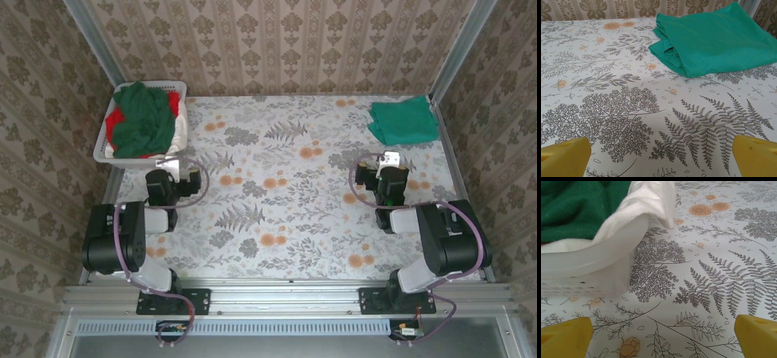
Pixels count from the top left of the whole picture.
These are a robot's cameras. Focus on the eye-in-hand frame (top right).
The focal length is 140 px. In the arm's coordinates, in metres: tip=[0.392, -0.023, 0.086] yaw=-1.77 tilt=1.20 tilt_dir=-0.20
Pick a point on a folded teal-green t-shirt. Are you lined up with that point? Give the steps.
Folded teal-green t-shirt: at (714, 40)
Going straight down, the gripper lands at: (661, 171)
Gap right in the image ≈ 0.104 m
Gap up in the image ≈ 0.210 m
Image right, in the arm's axes = (cos(yaw), sin(yaw)) = (cos(-1.77), sin(-1.77)) = (-0.198, -0.980)
Image up, in the arm's axes = (-sin(yaw), cos(yaw)) = (0.980, -0.198)
Move = gap right × image right + gap up × image up = 0.104 × (-0.198, -0.980) + 0.210 × (0.980, -0.198) = (0.185, -0.143) m
New position = tip + move = (0.392, -0.023) + (0.185, -0.143) = (0.577, -0.166) m
Distance to move = √(0.185² + (-0.143)²) = 0.234 m
Lined up (within 0.02 m)? 0.234 ≥ 0.02, so no
